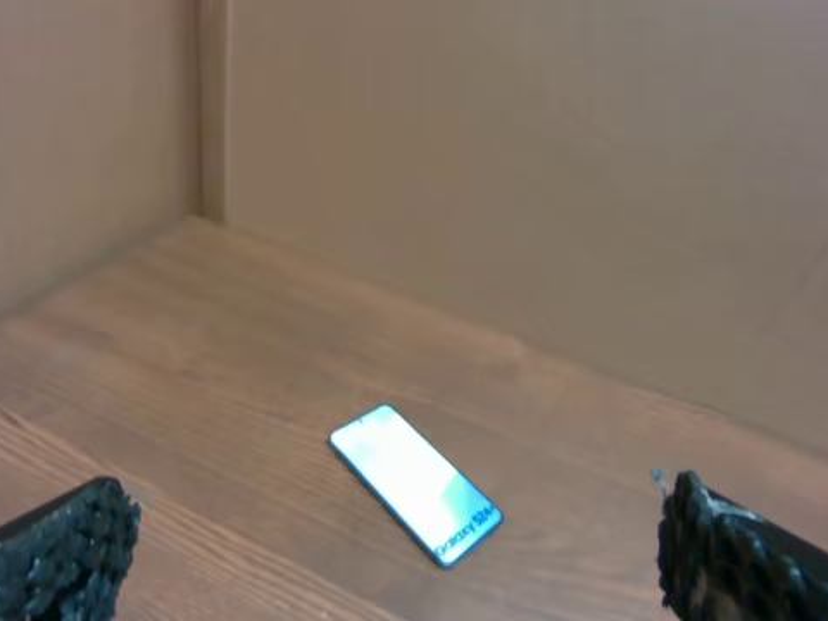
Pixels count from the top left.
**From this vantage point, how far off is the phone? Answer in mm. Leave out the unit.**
473

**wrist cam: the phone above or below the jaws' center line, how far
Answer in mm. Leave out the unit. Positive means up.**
-290

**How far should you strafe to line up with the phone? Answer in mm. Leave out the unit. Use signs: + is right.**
+36

